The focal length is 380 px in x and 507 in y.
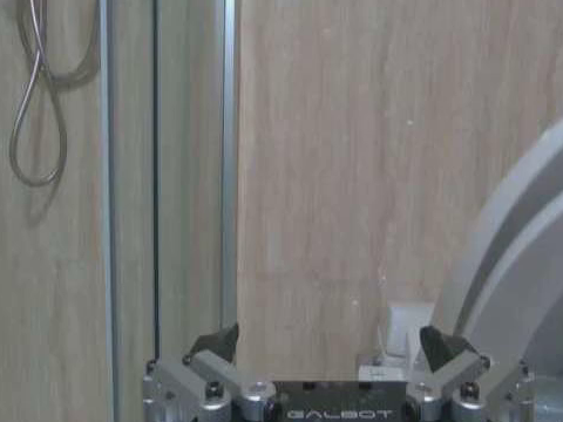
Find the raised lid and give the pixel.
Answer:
(547, 202)

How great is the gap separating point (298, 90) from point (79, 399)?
0.858 meters

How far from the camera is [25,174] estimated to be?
1.048 metres

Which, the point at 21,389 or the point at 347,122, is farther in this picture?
the point at 21,389

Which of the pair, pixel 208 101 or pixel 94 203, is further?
pixel 94 203

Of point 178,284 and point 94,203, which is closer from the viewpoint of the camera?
point 178,284

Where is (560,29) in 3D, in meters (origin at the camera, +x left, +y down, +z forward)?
(-0.670, -0.328, 0.855)

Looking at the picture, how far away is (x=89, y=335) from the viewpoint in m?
1.062

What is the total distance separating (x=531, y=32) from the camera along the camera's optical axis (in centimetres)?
86.4

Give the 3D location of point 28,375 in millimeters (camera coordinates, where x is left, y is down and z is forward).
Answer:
(683, 336, 1080)

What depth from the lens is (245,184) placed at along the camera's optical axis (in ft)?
3.268

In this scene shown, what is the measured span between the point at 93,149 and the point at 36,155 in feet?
0.501

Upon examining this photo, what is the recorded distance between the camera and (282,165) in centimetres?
97.7

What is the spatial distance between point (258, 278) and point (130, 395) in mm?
454

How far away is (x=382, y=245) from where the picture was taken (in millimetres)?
956

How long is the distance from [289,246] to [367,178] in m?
0.241

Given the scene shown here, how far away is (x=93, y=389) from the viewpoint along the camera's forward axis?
1.070 m

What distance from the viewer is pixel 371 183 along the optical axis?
94.9 centimetres
